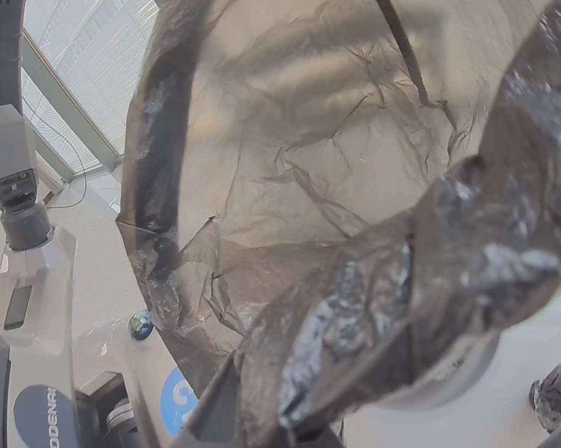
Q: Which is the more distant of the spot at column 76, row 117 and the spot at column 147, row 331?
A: The spot at column 76, row 117.
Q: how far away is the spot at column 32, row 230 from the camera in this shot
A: 10.2 in.
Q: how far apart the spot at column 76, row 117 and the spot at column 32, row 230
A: 68.5 in.
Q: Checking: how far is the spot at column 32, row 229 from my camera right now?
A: 10.2 in.
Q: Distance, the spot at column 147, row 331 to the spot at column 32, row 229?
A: 9.9 in.
